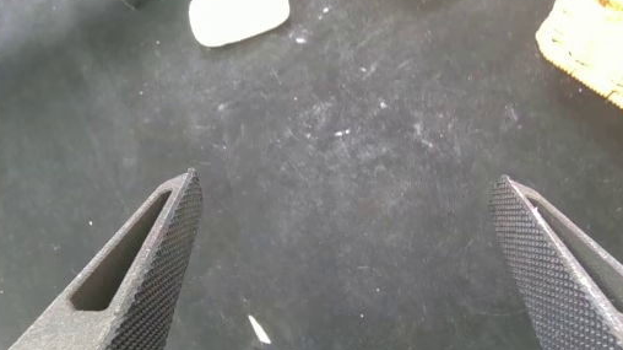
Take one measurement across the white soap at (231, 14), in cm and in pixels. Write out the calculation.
True span ≈ 9.0 cm
Edges: (189, 14), (288, 14)
Span in the image = 288 - 189 = 99 px
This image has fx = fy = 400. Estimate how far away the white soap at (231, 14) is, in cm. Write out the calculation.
Depth = focal length * true span / span in the image = 400 * 9.0 / 99 = 36.4 cm
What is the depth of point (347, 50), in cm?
32.1
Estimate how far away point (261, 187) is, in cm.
29.5
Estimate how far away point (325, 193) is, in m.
0.282
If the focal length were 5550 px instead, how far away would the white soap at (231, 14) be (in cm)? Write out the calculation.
Depth = focal length * true span / span in the image = 5550 * 9.0 / 99 = 504.5 cm
